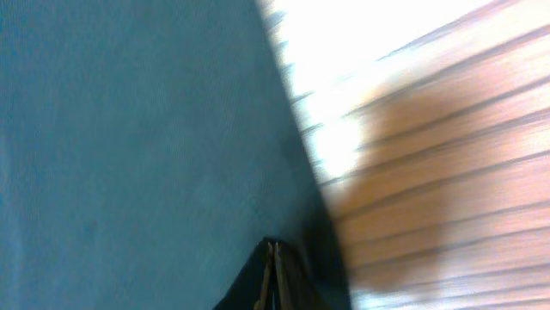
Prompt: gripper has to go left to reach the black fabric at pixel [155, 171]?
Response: yes

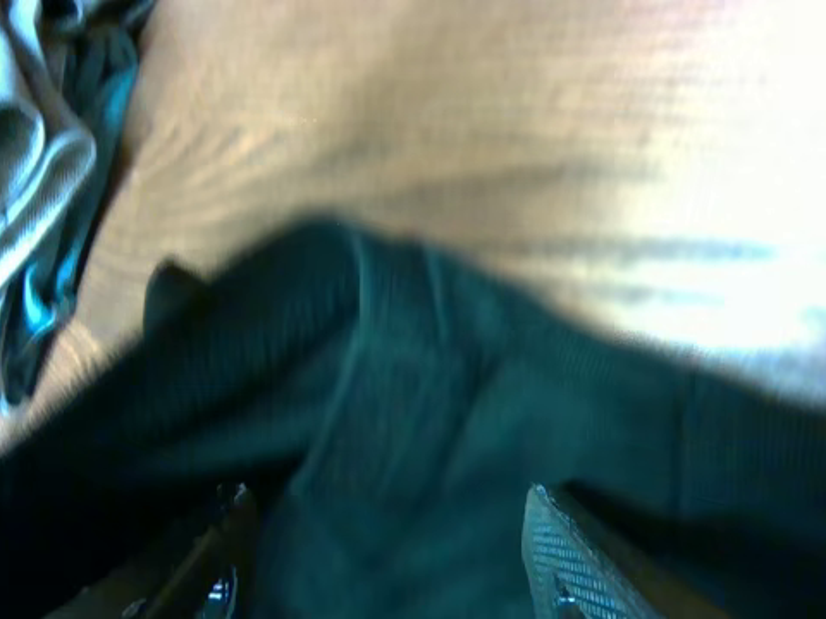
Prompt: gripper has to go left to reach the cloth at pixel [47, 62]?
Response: yes

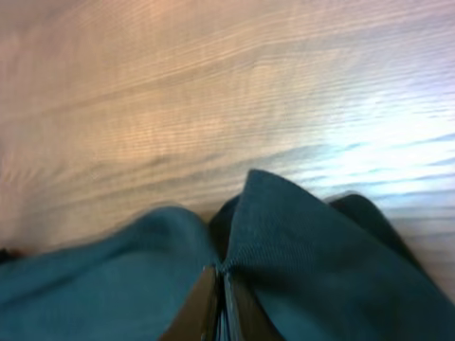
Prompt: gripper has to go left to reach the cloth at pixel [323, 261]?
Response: no

